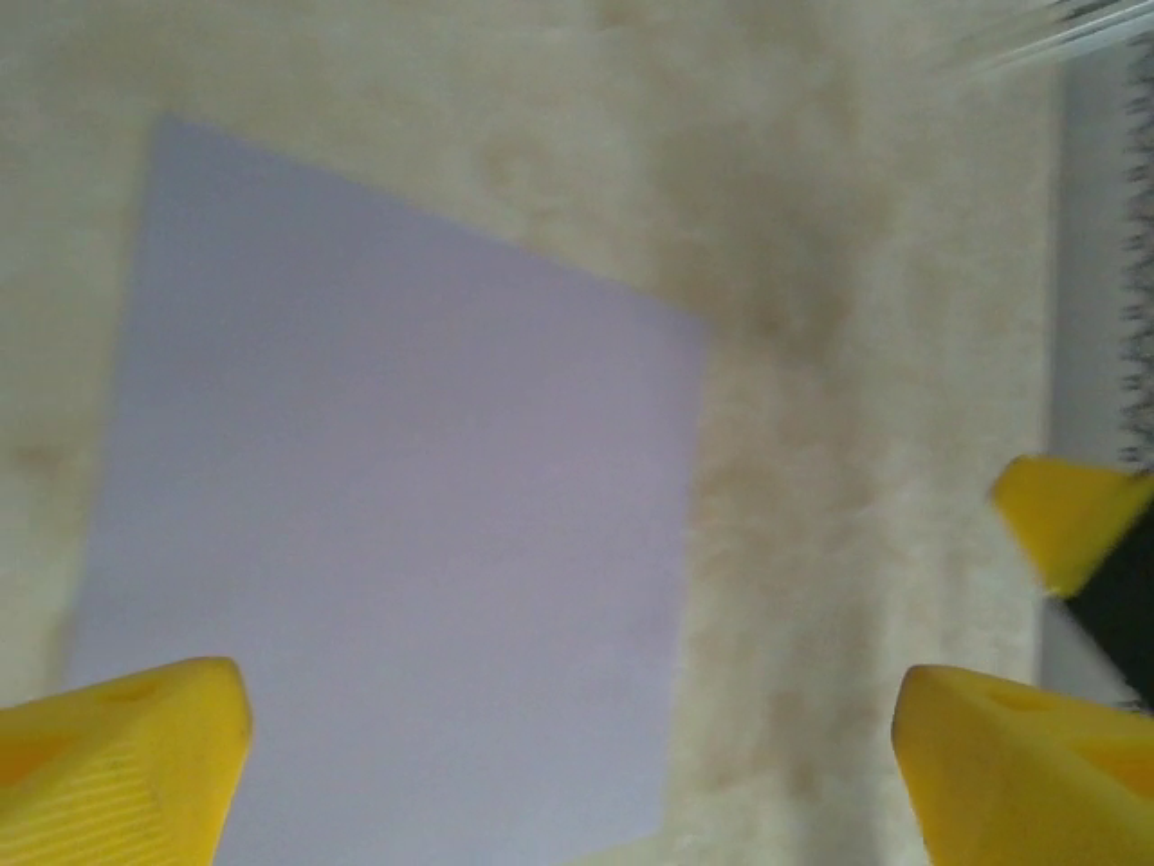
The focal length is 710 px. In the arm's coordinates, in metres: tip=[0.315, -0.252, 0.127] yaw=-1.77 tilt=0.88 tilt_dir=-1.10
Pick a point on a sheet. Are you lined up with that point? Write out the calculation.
Sheet: pixel (399, 524)
Spot straight below the gripper: (265, 591)
Offset right in the picture ≈ 0.036 m
Offset up in the picture ≈ 0.014 m
Picture right, in the arm's axes = (cos(yaw), sin(yaw)) = (cos(-1.77), sin(-1.77)) = (-0.198, -0.980)
Picture up, in the arm's axes = (-sin(yaw), cos(yaw)) = (0.980, -0.198)
Move = offset right · picture right + offset up · picture up = 0.036 · (-0.198, -0.980) + 0.014 · (0.980, -0.198) = (0.007, -0.038) m
Goal = tip + move = (0.315, -0.252) + (0.007, -0.038) = (0.322, -0.290) m
Length of the move = √(0.007² + (-0.038)²) = 0.039 m
Lined up (within 0.02 m)? 0.039 ≥ 0.02, so no
